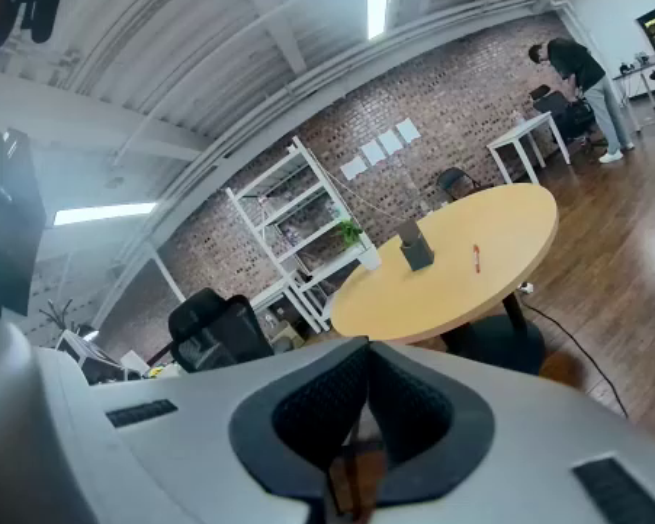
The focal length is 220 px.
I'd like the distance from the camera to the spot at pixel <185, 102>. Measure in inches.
The depth is 70.2in.
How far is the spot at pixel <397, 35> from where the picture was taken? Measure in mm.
Its depth is about 1712mm.
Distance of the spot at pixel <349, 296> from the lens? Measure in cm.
Roughly 93.4cm from the viewpoint.
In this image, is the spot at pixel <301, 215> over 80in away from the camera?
Yes
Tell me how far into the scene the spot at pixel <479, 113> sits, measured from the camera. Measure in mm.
That's 2064mm.
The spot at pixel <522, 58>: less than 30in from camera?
No
